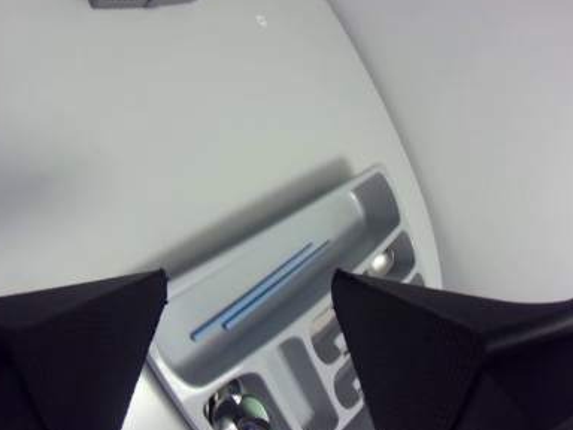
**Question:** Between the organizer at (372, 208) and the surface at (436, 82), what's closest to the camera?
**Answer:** the organizer at (372, 208)

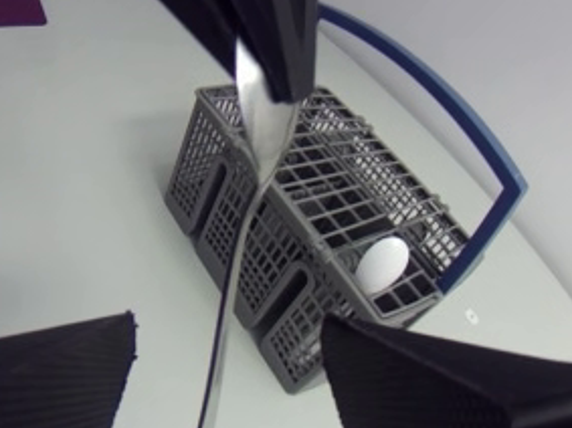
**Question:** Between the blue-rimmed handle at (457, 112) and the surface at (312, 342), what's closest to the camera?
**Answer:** the blue-rimmed handle at (457, 112)

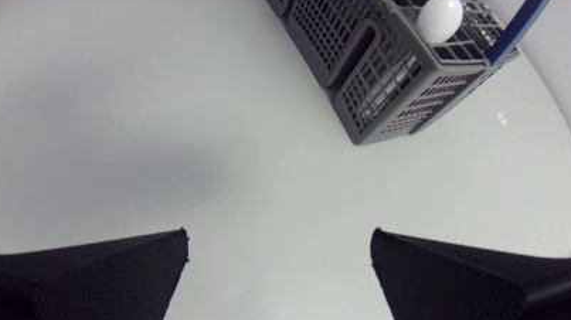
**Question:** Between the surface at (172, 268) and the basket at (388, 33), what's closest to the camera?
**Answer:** the surface at (172, 268)

